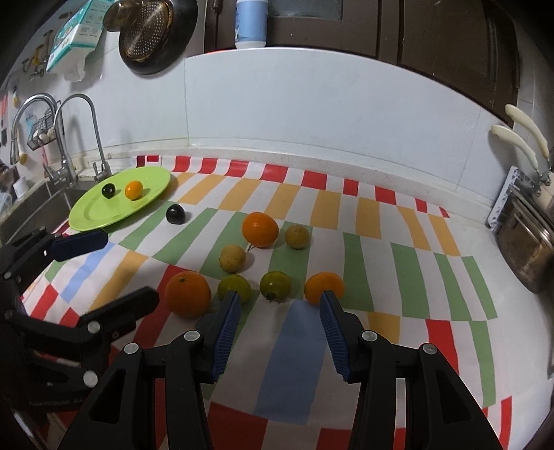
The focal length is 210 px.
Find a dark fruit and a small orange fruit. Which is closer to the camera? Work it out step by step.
Dark fruit: pixel (176, 214), depth ≈ 25.8 cm
Small orange fruit: pixel (322, 281), depth ≈ 17.7 cm
Comparison: 17.7 < 25.8
Closer: small orange fruit
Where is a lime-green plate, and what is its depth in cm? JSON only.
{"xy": [118, 208], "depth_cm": 28.5}
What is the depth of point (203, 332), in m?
0.081
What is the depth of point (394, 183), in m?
0.354
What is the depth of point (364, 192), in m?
0.355
